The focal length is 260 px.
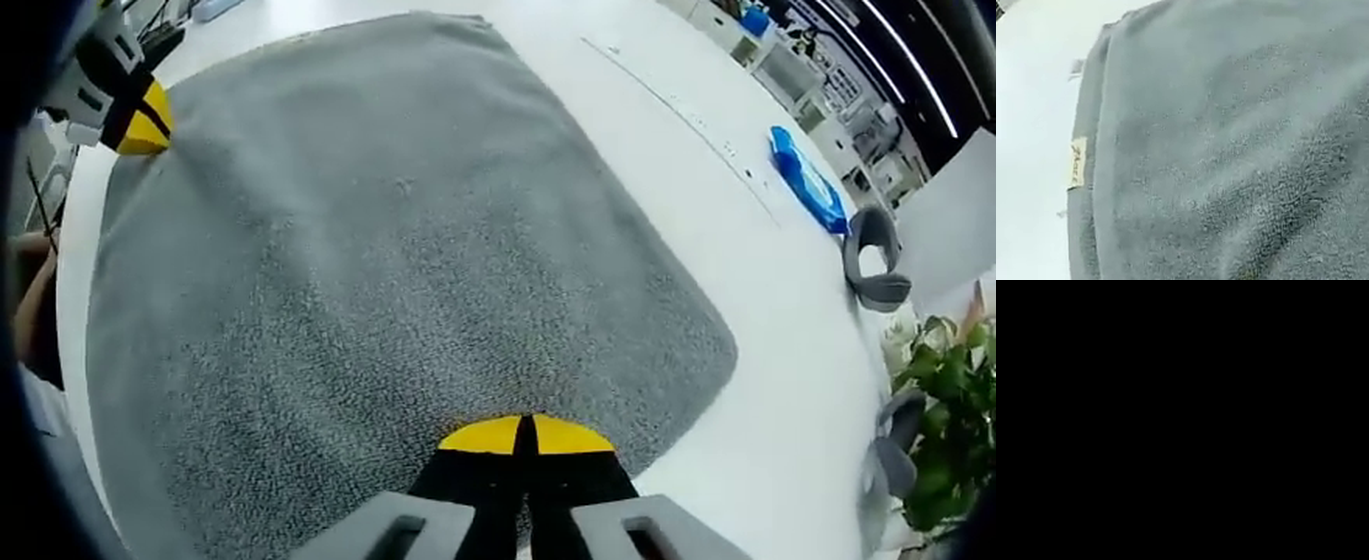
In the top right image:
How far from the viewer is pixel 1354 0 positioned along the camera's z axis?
0.551 ft

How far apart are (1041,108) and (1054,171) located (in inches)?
3.62

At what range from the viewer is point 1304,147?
0.117 meters

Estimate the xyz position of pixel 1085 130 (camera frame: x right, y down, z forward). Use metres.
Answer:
(-0.077, -0.009, 0.196)

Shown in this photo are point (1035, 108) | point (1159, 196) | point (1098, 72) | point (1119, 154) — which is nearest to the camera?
point (1159, 196)

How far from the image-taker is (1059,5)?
1.402ft

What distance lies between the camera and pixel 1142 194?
14.2 cm

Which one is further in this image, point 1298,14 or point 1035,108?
point 1035,108

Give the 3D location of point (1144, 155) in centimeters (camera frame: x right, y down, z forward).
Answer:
(-2.3, 0.9, 15.5)

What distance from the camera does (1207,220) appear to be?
120 millimetres

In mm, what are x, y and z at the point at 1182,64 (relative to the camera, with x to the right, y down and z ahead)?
(-2, -53, 180)

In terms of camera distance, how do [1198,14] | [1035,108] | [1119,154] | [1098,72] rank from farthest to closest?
[1035,108]
[1098,72]
[1198,14]
[1119,154]

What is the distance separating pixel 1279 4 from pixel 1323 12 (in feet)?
0.122

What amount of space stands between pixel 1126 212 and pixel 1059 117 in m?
0.136

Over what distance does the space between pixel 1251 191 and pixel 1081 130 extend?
5.69 inches

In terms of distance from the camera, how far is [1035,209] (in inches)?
7.26

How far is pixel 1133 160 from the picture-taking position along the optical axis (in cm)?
15.6

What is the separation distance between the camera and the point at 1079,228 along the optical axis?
0.152 metres

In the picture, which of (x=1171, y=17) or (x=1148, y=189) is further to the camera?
(x=1171, y=17)

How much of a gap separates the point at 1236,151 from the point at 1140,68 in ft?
0.347

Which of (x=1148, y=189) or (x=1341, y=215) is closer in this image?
(x=1341, y=215)

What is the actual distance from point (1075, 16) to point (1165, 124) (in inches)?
12.26

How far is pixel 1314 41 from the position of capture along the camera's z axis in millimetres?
156
